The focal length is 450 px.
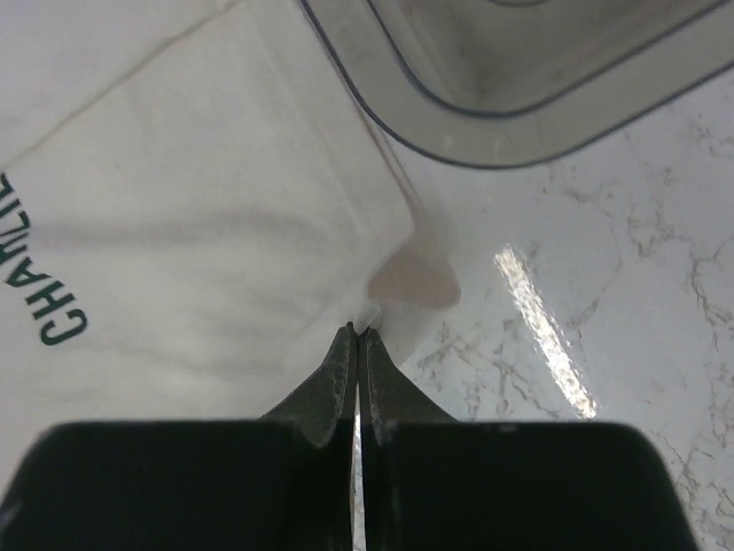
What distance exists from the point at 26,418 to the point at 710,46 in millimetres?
380

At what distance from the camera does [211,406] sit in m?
0.232

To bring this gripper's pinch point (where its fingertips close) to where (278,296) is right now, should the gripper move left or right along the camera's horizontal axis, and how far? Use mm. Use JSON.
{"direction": "left", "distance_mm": 40}

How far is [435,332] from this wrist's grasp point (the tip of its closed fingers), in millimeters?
66

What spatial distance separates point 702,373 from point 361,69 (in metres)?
0.196

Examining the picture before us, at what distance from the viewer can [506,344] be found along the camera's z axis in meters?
0.200

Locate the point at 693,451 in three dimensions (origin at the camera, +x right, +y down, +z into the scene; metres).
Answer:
(0.141, 0.075, 0.190)

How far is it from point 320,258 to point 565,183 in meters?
0.113

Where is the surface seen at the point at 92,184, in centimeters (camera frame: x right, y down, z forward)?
(-14.1, -4.8, 23.1)

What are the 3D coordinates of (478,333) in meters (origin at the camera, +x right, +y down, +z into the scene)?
(0.051, 0.026, 0.202)

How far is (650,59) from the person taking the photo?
0.579ft

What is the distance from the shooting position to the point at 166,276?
0.749ft

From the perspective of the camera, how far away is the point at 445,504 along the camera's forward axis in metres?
0.030

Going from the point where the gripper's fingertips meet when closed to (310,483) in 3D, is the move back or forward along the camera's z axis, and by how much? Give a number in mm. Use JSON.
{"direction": "back", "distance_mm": 99}

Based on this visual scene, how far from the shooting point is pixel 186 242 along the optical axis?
0.224 meters

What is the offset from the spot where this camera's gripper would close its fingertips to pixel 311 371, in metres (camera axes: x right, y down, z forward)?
(-0.024, 0.026, 0.070)

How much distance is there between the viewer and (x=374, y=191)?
203 mm

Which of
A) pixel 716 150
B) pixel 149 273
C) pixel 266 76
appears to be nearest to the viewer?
pixel 716 150

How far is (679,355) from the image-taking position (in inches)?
7.36

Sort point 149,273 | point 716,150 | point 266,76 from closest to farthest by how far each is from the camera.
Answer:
point 716,150 < point 266,76 < point 149,273

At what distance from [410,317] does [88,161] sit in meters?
0.183

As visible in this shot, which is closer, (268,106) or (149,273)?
(268,106)

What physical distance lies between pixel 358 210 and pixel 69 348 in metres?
0.179

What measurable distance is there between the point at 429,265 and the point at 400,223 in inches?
0.91

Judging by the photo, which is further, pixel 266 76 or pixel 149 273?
pixel 149 273

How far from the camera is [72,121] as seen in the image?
22.9 centimetres

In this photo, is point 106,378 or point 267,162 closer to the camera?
point 267,162
